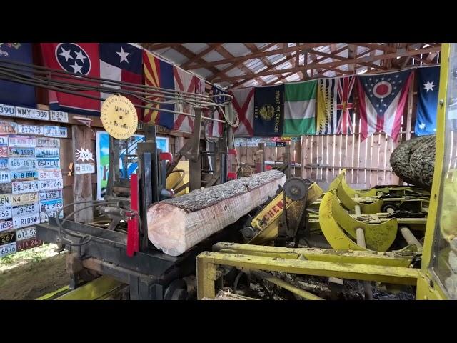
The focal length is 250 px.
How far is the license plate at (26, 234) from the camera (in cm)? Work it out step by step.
Opposite edges: (15, 235), (36, 231)
Physical size ≈ 38.9 cm
Size in the image = √((36 − 15)² + (235 − 231)²) = 21 px
Distance = focal length × physical size ÷ size in the image = 250 × 38.9 ÷ 21 = 463.1 cm
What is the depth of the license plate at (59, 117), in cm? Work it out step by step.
Opposite edges: (49, 115), (68, 118)
Physical size ≈ 38.0 cm
Size in the image = √((68 − 49)² + (118 − 115)²) = 19 px
Distance = focal length × physical size ÷ size in the image = 250 × 38.0 ÷ 19 = 500.0 cm
